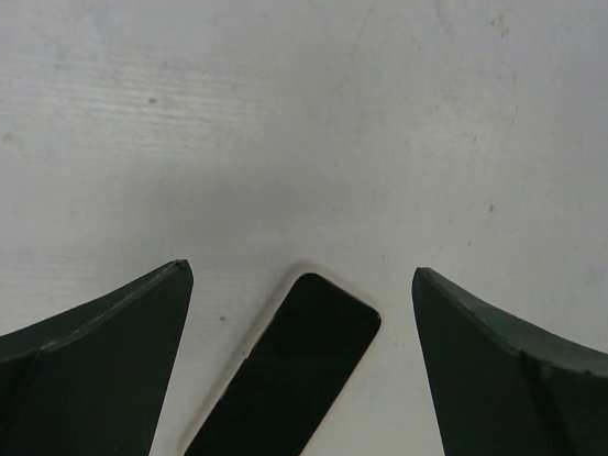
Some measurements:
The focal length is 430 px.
Q: Pixel (94, 255) or pixel (605, 182): which one is farther away from the camera?
(a) pixel (94, 255)
(b) pixel (605, 182)
A: (b) pixel (605, 182)
Q: Depth reading at pixel (62, 342)?
(a) 82 mm
(b) 144 mm
A: (a) 82 mm
Q: Does pixel (276, 51) fall at a range of less than 520 mm from the camera?
(a) Yes
(b) No
A: (a) Yes
Q: Pixel (563, 342) and pixel (8, 54): which one is nearer to the camera?
(a) pixel (8, 54)
(b) pixel (563, 342)
A: (b) pixel (563, 342)
Q: Range to pixel (212, 375)?
(a) 138 mm
(b) 69 mm
(c) 275 mm
(d) 548 mm
A: (c) 275 mm
Q: What's the 3D distance pixel (563, 342) to pixel (276, 51)?
(a) 1031 mm
(b) 480 mm
(c) 104 mm
(d) 223 mm
A: (d) 223 mm
Q: How much is the distance from pixel (605, 182) to pixel (212, 375)?
(a) 213 mm
(b) 528 mm
(c) 336 mm
A: (c) 336 mm
